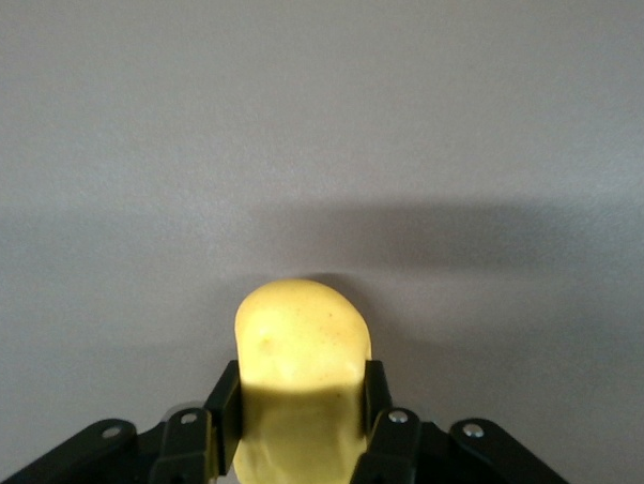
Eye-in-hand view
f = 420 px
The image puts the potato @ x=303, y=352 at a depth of 5.5 inches.
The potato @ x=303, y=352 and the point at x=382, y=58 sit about 4.8 inches from each other.
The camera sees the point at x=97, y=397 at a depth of 7.5 inches.
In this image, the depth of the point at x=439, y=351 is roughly 6.9 inches.
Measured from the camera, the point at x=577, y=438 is 6.8 inches away.
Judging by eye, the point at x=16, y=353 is 7.6 inches from the camera.
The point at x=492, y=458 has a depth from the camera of 3.8 inches.
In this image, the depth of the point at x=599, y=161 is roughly 6.6 inches.
